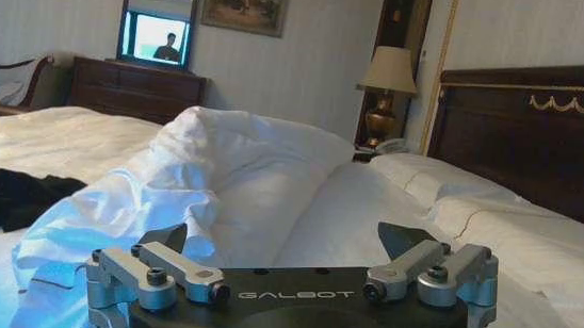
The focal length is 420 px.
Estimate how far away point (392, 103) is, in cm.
306.0
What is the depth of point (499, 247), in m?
1.11
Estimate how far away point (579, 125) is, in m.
1.48
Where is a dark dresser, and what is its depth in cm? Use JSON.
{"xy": [117, 87], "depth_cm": 369.8}
